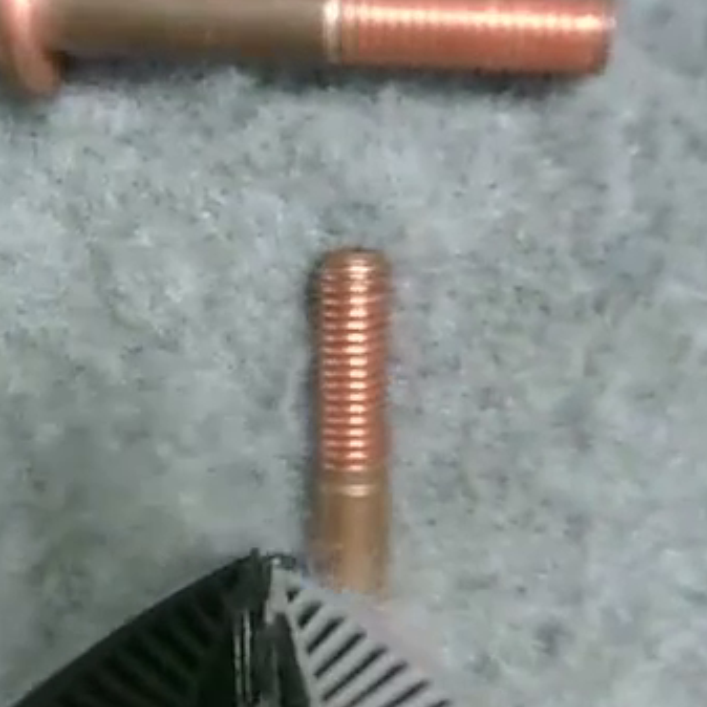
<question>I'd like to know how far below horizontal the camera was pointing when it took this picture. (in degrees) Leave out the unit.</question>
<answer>68</answer>
